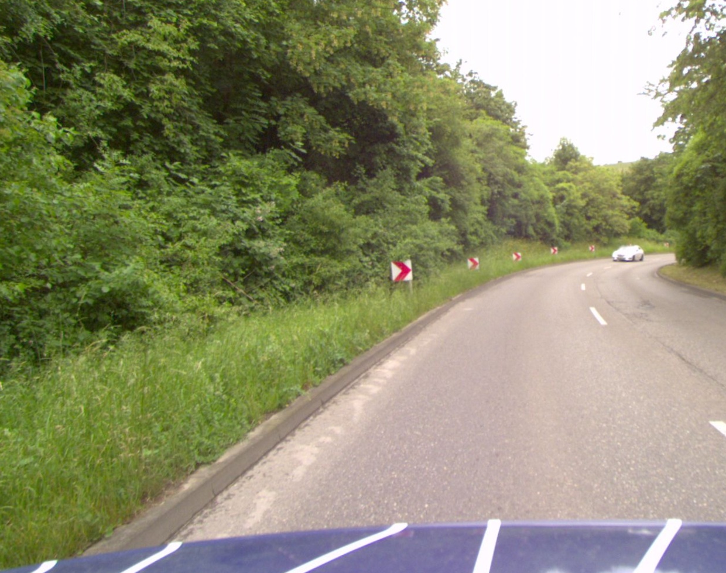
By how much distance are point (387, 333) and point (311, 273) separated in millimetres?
3280

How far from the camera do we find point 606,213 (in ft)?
172

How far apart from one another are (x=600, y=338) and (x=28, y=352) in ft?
25.7

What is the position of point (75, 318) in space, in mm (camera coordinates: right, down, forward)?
(-2900, 315, 6633)

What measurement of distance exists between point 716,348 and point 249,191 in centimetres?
881

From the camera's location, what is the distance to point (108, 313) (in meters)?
7.71

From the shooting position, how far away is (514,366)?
290 inches

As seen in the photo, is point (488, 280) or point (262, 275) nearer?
point (262, 275)

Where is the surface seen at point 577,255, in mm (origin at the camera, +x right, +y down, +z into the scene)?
(18209, -2542, 42251)

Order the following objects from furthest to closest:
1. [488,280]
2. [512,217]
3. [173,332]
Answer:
[512,217], [488,280], [173,332]

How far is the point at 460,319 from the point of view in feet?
40.8

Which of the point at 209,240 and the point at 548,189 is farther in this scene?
the point at 548,189

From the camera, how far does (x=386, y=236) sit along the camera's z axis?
14.6 m

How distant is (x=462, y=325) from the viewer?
37.9 ft

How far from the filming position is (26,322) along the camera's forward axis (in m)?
6.78

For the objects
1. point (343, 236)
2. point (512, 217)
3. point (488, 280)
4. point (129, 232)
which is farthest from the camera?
point (512, 217)

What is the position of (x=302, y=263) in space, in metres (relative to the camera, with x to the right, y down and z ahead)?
(-1.09, -0.50, 11.79)

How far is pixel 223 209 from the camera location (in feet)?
34.6

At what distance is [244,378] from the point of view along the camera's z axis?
17.3 ft

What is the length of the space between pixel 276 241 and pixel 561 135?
182ft

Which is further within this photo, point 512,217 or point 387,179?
point 512,217

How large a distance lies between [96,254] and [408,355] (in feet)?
14.2

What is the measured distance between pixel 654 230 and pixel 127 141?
6556cm
